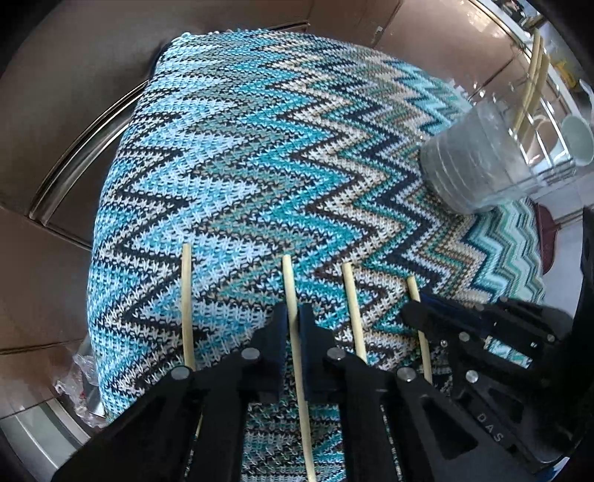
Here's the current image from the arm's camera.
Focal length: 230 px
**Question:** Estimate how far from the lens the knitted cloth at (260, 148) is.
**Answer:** Estimated at 14.0 cm.

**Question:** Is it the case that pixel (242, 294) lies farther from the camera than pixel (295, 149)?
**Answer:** no

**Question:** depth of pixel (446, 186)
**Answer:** About 15.1 cm.

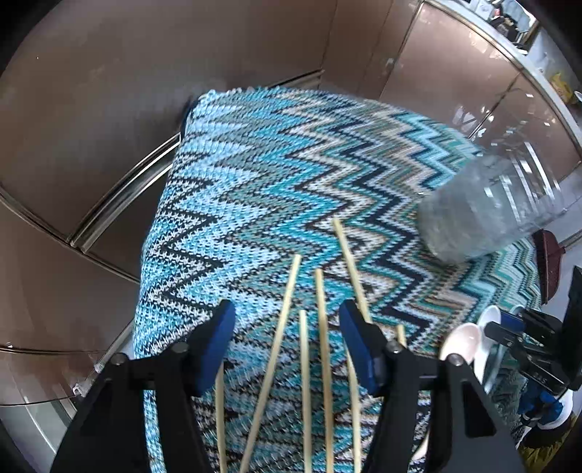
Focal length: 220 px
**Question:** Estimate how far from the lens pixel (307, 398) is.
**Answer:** Estimated at 13.4 cm.

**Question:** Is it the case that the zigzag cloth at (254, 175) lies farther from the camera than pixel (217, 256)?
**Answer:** yes

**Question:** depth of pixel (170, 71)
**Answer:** About 16.8 cm.

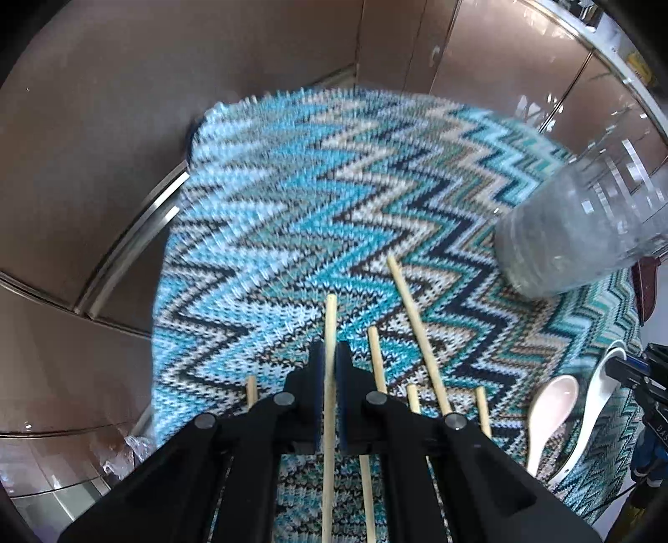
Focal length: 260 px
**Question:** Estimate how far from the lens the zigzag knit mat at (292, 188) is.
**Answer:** Estimated at 17.7 cm.

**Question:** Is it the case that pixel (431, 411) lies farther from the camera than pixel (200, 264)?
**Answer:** no

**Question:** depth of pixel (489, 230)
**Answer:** About 17.5 cm.

